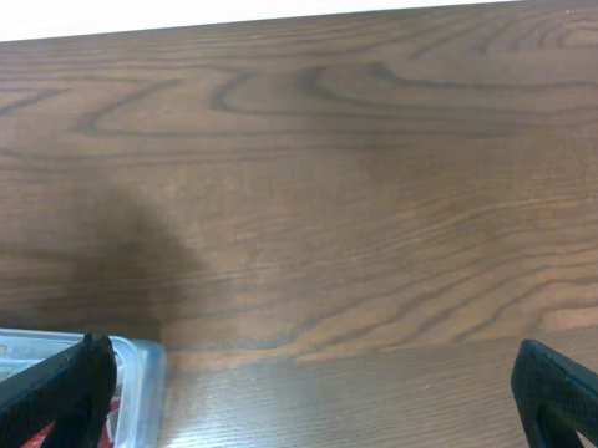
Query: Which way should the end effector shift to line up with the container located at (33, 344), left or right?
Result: left
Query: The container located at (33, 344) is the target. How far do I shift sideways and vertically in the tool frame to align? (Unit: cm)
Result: left by 22.4 cm and down by 14.9 cm
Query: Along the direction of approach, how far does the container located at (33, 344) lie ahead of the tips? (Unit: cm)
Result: approximately 17.6 cm
